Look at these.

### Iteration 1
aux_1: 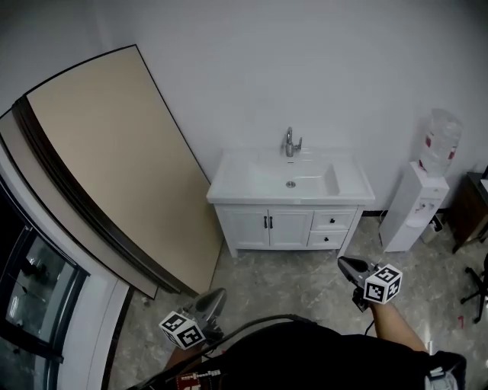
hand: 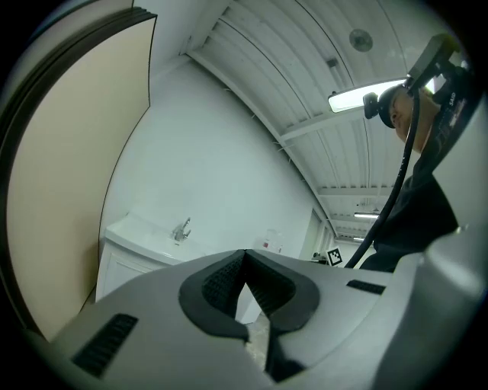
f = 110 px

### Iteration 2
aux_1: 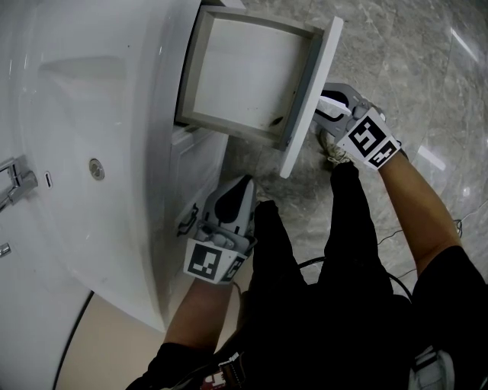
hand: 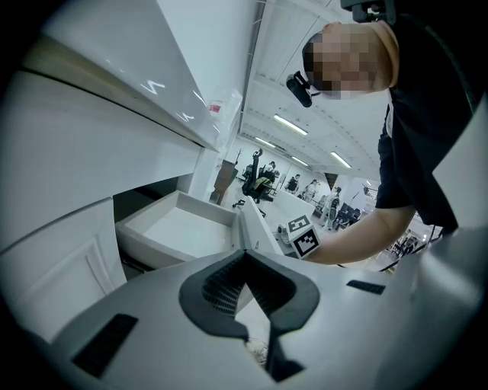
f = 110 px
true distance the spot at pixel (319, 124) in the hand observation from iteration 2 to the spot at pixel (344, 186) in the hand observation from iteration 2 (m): 3.7
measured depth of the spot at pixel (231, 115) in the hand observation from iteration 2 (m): 0.8
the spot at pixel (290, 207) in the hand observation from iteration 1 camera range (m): 2.3
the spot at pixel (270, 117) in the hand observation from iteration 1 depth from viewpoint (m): 1.6
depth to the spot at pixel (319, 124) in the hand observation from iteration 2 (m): 2.9
